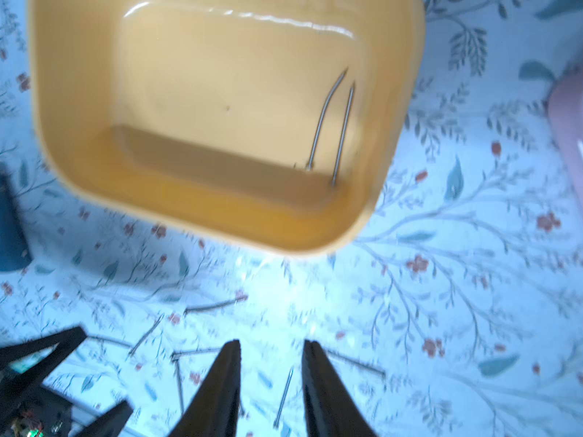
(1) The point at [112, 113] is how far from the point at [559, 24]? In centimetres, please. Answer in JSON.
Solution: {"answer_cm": 34.1}
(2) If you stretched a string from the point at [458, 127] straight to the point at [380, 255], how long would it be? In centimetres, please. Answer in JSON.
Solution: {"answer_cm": 10.8}
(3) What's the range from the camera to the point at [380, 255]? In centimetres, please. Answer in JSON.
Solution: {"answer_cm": 21.9}
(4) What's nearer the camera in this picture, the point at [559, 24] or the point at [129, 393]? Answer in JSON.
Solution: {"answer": "point at [559, 24]"}
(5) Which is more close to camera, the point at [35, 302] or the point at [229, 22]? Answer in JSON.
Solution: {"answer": "point at [229, 22]"}
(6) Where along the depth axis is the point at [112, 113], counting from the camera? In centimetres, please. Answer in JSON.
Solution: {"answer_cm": 21.3}
